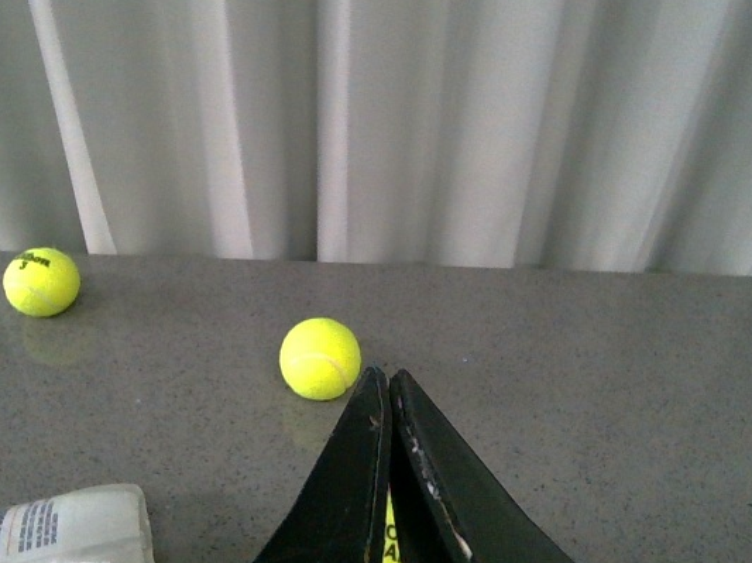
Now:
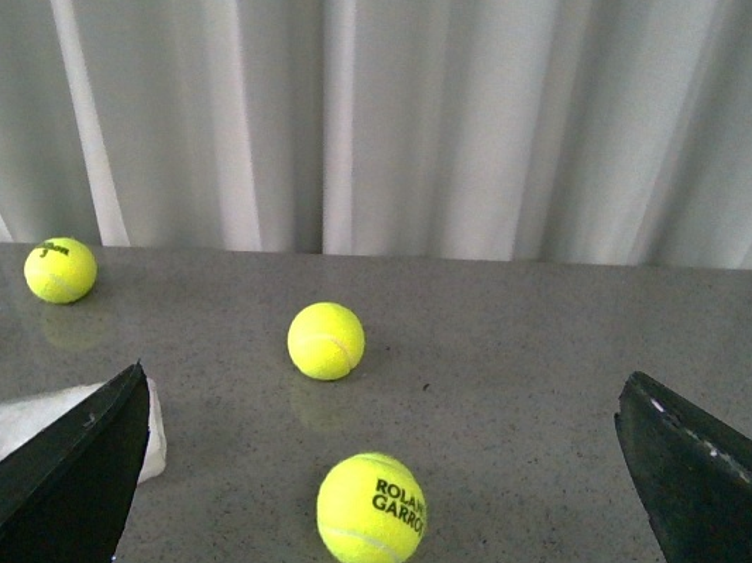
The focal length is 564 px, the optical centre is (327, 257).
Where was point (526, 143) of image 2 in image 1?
[530, 146]
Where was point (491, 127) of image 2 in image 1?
[493, 130]
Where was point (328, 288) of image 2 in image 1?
[322, 298]
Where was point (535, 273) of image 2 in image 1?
[537, 280]
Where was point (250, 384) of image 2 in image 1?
[240, 404]
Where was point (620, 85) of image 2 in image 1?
[627, 86]
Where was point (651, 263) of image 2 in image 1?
[657, 269]
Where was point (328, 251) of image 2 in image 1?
[322, 259]
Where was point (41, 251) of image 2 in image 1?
[20, 263]
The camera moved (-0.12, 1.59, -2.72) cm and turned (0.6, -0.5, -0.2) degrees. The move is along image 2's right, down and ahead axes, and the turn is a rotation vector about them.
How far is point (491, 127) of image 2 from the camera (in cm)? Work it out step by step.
Match in image 1: (493, 130)
Lens distortion: small
With the camera's turn undone = (493, 130) rotated by (-0.6, 0.5, 0.2) degrees = (498, 136)
Parallax in y = 136 - 127 = 9 px, too small to triangulate
Estimated depth ≈ 61.7 cm
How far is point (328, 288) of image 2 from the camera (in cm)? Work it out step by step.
Match in image 1: (322, 298)
Lens distortion: small
With the camera's turn undone = (322, 298) rotated by (-0.6, 0.5, 0.2) degrees = (327, 304)
Parallax in y = 304 - 288 = 16 px
Pixels from centre = 304 - 257 = 47 px
Depth = (focal length × move down - pixels from centre × move ahead) / parallax = (564 × 1.59 - 47 × (-2.72)) / 16 = (896.76 - (-127.84)) / 16 = 1024.6 / 16 = 64.0 cm
